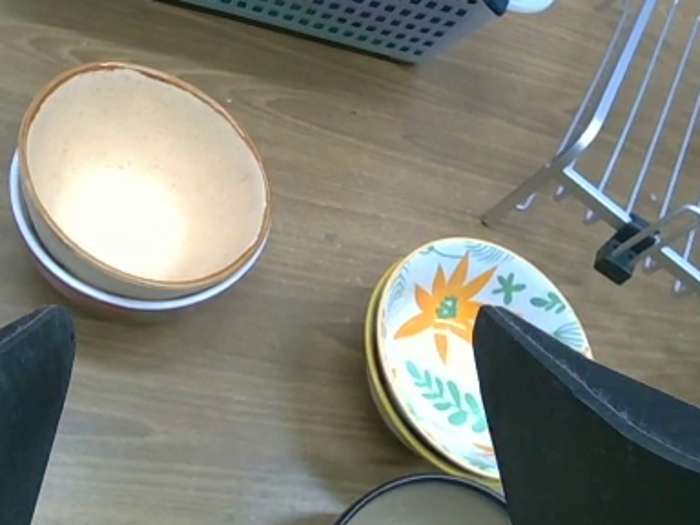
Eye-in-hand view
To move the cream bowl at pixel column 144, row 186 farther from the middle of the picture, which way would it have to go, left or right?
left
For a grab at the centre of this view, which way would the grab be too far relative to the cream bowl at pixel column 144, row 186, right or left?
right
